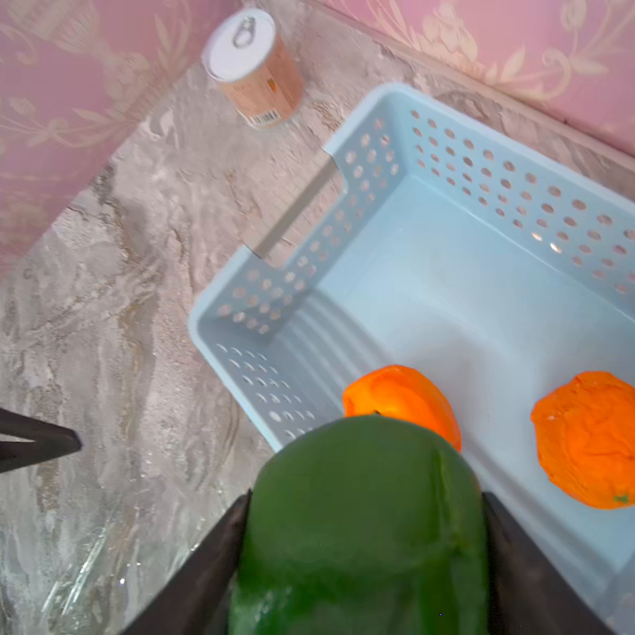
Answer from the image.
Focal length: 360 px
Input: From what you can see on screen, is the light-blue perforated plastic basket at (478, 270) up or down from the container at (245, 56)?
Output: down
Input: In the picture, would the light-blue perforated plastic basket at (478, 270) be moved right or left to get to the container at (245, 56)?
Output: left
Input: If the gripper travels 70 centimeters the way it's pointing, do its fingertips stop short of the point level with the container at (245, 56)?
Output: No
